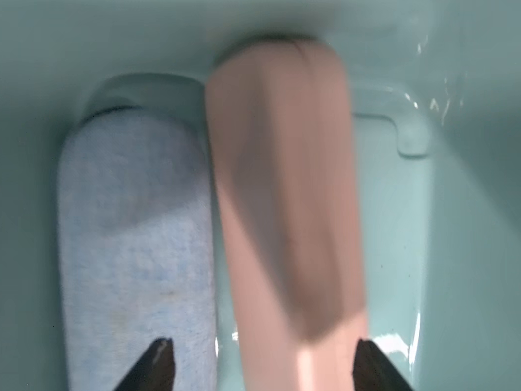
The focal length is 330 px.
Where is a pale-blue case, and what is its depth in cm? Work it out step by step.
Location: (134, 254)
Opposite edges: (61, 288), (214, 282)
Apparent span = √((214 - 61)² + (288 - 282)²) = 153 px
Actual span ≈ 5.9 cm
Distance = focal length × actual span / apparent span = 330 × 5.9 / 153 = 12.7 cm
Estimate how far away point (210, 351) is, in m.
0.147
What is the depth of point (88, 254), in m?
0.126
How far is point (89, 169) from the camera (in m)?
0.123
